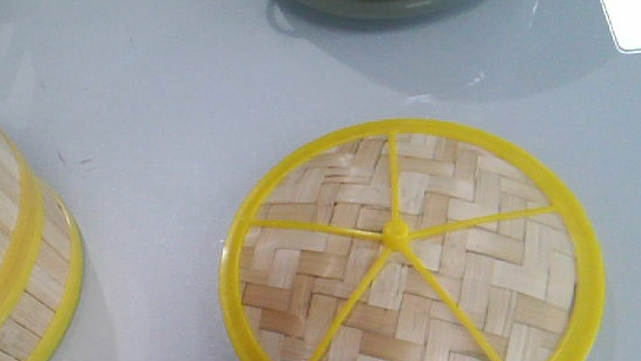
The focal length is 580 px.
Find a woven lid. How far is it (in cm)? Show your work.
Position in the image: (412, 254)
Edge pixels: (243, 206), (590, 345)
Apparent size = √((590 - 243)² + (345 - 206)²) = 374 px
Real size ≈ 21.7 cm
Distance = focal length × real size / apparent size = 580 × 21.7 / 374 = 33.7 cm
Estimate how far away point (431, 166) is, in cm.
36.3
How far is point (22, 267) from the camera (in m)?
0.34
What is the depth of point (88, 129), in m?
0.48
